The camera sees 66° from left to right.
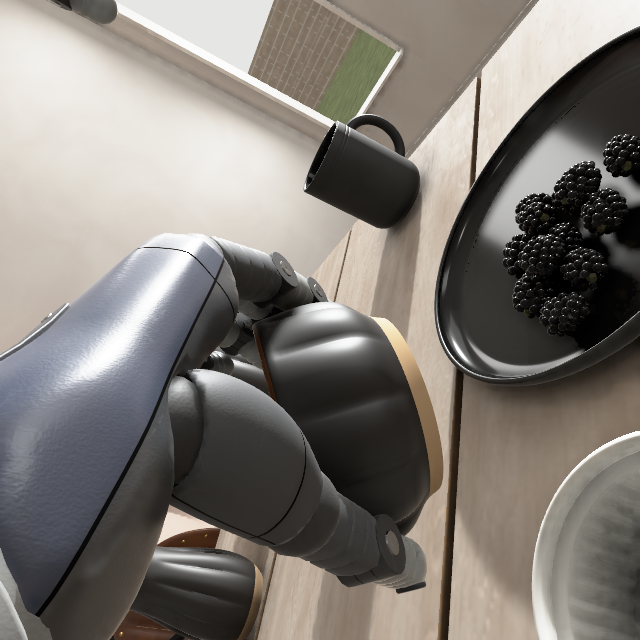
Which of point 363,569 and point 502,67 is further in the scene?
point 502,67

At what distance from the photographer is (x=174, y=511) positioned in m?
2.14

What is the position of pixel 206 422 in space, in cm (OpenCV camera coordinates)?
(-2.2, 2.0, 9.6)

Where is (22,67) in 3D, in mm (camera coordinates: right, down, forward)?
(-1413, -1200, 2356)

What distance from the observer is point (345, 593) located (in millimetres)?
354

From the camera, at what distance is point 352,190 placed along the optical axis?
517 millimetres

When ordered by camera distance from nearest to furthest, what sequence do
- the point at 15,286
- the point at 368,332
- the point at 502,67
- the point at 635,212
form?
the point at 368,332 → the point at 635,212 → the point at 502,67 → the point at 15,286

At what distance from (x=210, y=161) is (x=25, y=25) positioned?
1.05m

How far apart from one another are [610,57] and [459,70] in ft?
7.57

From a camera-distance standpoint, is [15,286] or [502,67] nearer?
[502,67]

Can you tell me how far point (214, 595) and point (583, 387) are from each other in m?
0.40

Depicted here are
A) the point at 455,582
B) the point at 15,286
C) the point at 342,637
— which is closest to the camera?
the point at 455,582

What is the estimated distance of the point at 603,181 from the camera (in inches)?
10.48

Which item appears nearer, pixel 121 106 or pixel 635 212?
pixel 635 212

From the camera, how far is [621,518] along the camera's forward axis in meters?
0.17

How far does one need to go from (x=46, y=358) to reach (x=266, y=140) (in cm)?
282.2

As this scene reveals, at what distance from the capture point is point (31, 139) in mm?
2332

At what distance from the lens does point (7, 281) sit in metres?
2.23

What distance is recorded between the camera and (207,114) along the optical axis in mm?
2624

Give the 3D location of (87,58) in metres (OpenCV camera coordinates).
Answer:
(-1.152, -1.296, 2.458)

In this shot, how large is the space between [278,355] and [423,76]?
100.72 inches

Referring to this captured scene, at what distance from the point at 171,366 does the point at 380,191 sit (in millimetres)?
453

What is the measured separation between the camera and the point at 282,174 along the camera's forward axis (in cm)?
272.2
